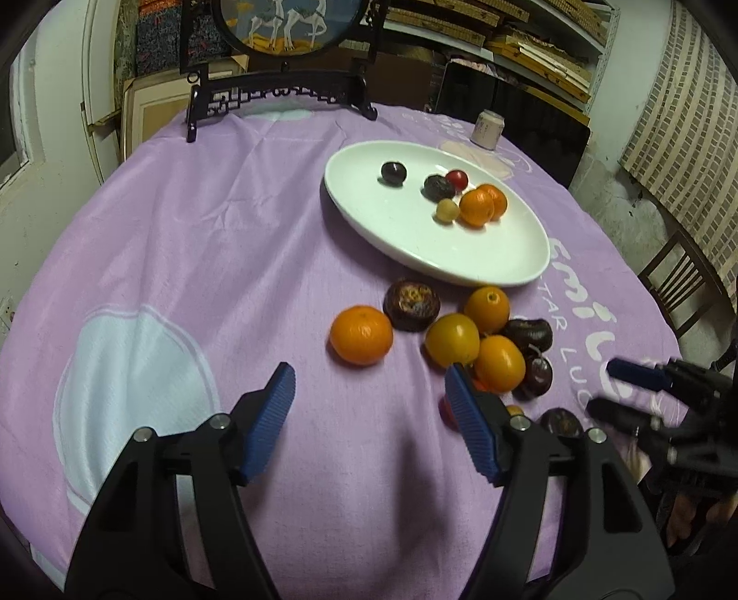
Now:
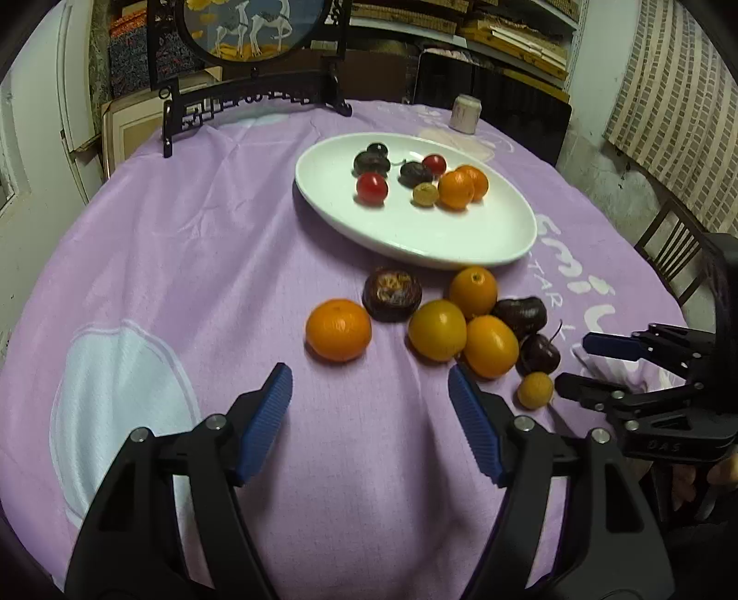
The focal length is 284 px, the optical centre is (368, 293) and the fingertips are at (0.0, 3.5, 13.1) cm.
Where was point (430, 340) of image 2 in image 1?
[446, 351]
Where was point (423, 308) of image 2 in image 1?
[440, 320]
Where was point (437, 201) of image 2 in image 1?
[458, 217]
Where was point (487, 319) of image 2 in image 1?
[498, 338]
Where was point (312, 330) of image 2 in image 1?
[336, 333]
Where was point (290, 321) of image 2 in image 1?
[313, 322]
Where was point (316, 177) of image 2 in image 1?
[344, 181]
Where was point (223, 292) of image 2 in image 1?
[249, 288]
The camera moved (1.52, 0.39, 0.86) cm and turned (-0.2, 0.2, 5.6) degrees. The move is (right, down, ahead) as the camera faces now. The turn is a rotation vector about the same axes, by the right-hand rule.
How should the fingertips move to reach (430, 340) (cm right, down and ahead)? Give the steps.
Same point in image 1: (446, 351)
Lens distortion: too large to triangulate
Depth ≈ 15.6 cm
Right of the camera ≈ 3.5 cm
Down from the camera ≈ 2.7 cm
Offset = (right, down, depth) - fingertips = (3.5, 2.7, 15.6) - (0.0, 3.5, 13.1) = (3.5, -0.8, 2.5) cm
Between the fingers? no
